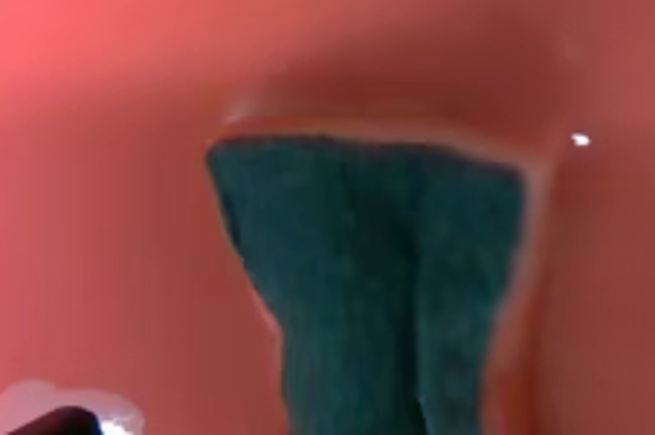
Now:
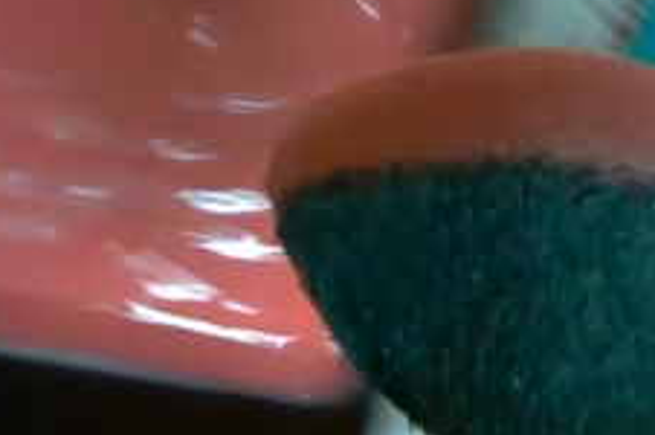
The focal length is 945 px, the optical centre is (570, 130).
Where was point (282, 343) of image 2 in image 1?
out of view
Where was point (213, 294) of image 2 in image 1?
out of view
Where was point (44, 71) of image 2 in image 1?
[168, 365]
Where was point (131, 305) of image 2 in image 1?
out of view
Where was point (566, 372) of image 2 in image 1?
moved
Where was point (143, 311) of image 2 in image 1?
out of view
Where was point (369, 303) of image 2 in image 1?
on the gripper
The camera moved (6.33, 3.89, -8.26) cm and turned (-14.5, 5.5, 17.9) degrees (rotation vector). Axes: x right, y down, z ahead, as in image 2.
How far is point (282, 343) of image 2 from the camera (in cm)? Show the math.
In image 1: out of view, so can't triangulate
Depth by eye ≈ 29.1 cm
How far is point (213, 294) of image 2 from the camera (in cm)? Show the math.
In image 1: out of view, so can't triangulate
Depth by eye ≈ 28.2 cm
